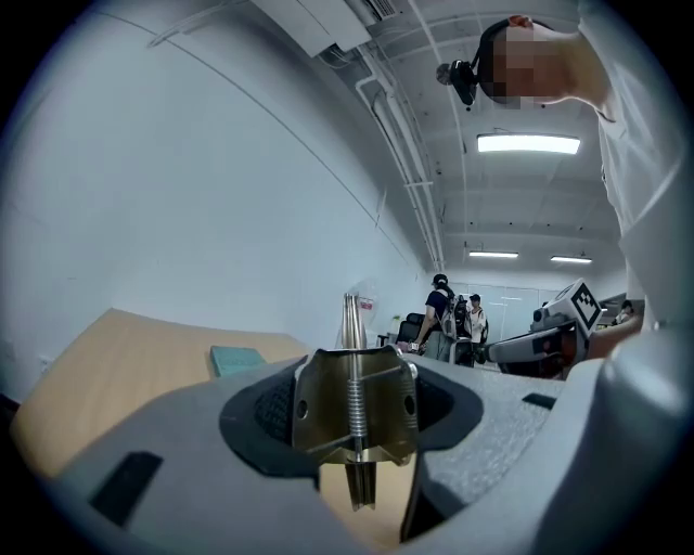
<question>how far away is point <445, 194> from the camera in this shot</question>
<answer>3.05 m</answer>
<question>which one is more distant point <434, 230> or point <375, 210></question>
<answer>point <434, 230></answer>
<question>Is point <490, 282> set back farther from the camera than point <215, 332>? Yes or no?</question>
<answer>yes</answer>
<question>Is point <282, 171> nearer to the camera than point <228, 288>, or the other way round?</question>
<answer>point <228, 288></answer>
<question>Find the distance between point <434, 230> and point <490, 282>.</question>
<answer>3.06 m</answer>
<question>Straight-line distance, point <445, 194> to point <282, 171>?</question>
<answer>3.45 m</answer>
